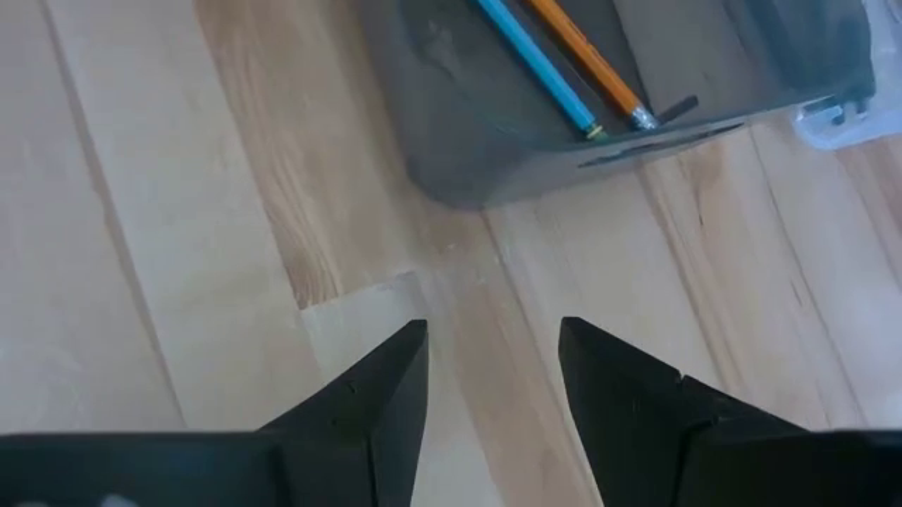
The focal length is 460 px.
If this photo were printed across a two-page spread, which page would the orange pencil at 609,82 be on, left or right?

Right

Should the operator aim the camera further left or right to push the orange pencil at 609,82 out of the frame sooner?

Left

